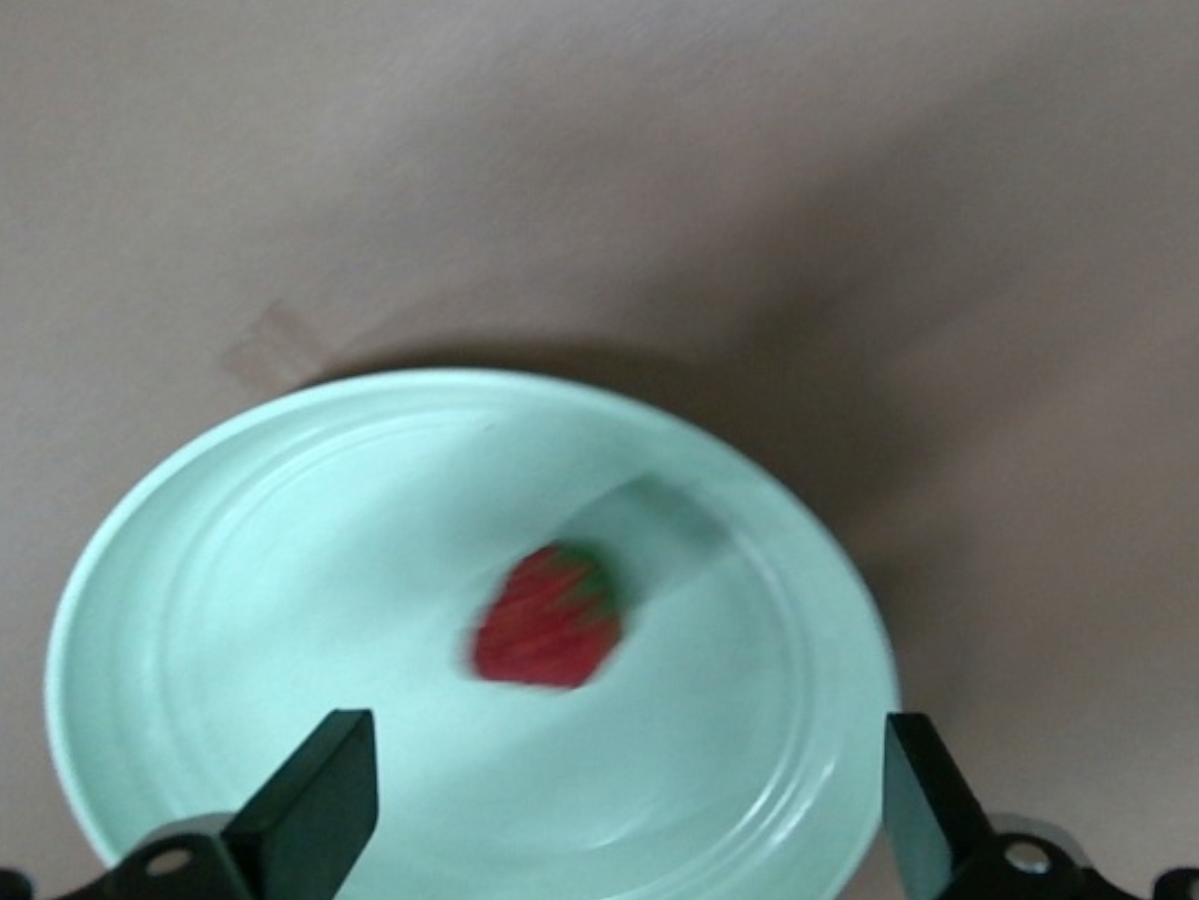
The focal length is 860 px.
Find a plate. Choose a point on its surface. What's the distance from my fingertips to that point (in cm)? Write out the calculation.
Where the fingertips would meet: pixel (633, 731), depth: about 16.4 cm
Plate: pixel (304, 530), depth: about 20.2 cm
Ahead = object depth - fingertip depth = 20.2 - 16.4 = 3.8 cm
Right of the fingertips: about -8.0 cm
Down from the fingertips: about -3.3 cm
Distance = sqrt(ahead^2 + right^2 + down^2) = sqrt(3.8^2 + (-8.0)^2 + (-3.3)^2) = 9.5 cm
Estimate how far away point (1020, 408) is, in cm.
20.3
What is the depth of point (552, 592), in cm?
19.8
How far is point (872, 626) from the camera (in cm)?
19.3
